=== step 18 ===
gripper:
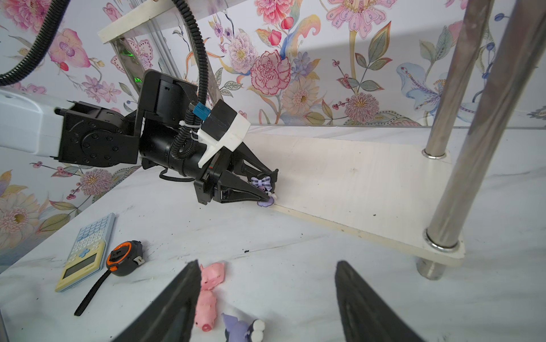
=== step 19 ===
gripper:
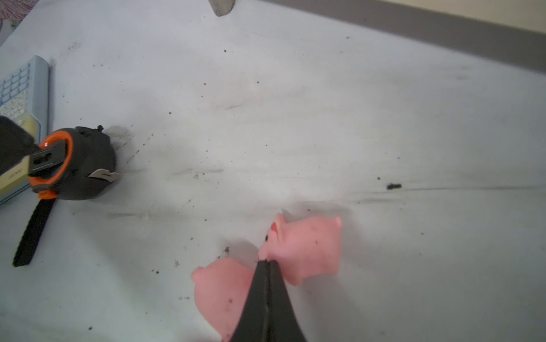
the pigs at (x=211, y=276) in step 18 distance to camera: 0.297m
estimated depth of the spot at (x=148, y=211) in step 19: 0.153m
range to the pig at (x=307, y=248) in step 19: 0.097m
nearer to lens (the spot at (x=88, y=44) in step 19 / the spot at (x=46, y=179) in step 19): The spot at (x=46, y=179) in step 19
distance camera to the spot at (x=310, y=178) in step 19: 0.129m
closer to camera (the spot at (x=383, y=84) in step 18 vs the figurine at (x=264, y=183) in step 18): The figurine at (x=264, y=183) in step 18
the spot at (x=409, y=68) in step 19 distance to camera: 0.133m
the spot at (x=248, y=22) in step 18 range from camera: 0.587m
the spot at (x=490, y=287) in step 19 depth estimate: 0.094m
